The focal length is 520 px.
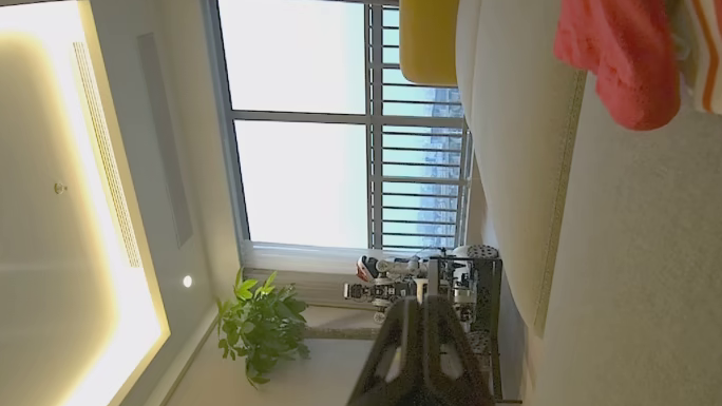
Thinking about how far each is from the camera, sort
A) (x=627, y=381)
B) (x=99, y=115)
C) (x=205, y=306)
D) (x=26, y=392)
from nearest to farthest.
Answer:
(x=627, y=381)
(x=26, y=392)
(x=99, y=115)
(x=205, y=306)

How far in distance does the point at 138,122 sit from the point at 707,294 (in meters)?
3.914

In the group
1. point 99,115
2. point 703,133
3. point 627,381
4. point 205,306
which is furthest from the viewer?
point 205,306

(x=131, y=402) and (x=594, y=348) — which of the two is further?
(x=131, y=402)

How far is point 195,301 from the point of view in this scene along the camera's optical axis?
449.6 centimetres

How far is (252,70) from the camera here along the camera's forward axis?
14.114 ft

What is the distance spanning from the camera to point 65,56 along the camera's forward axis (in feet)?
9.941

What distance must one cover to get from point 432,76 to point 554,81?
95.24 inches

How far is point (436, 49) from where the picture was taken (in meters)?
2.932

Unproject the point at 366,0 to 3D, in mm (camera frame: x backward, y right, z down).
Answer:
(-3757, 51, -1373)

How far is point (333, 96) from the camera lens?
428.6 centimetres

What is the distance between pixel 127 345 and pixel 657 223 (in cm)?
380.5

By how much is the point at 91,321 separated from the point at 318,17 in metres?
2.584

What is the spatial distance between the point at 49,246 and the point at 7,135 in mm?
597

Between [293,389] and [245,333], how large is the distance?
1.791 ft

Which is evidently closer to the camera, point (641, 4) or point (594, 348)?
point (641, 4)

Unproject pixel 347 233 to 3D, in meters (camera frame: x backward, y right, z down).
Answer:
(-4.745, -0.115, 0.281)

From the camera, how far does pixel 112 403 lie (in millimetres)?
3274

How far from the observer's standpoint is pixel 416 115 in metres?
4.229

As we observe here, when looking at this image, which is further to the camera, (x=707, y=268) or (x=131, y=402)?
(x=131, y=402)

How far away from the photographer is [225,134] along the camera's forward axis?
14.394ft

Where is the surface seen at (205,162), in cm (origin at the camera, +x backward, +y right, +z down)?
(-439.7, -123.8, -30.8)

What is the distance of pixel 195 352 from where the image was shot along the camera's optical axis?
4.181m
